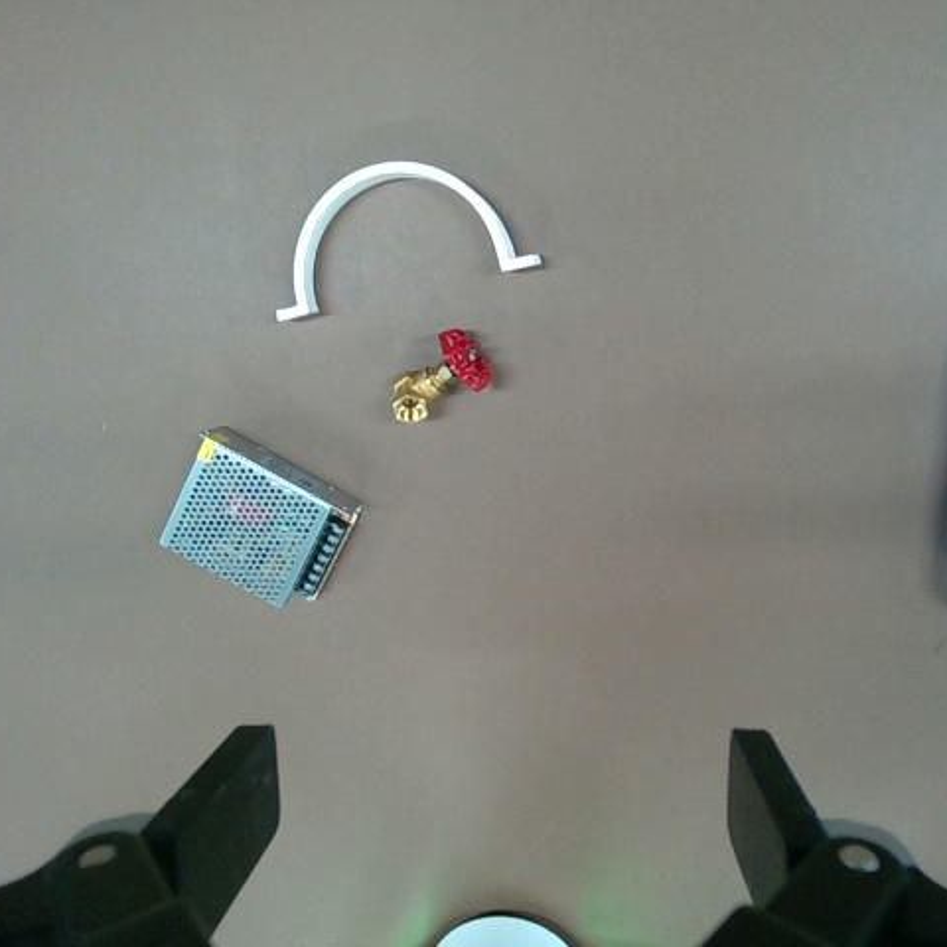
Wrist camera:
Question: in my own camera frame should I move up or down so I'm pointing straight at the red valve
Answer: Up.

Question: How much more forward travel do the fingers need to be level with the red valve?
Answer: Approx. 39.6 centimeters.

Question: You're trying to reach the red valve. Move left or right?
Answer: Left.

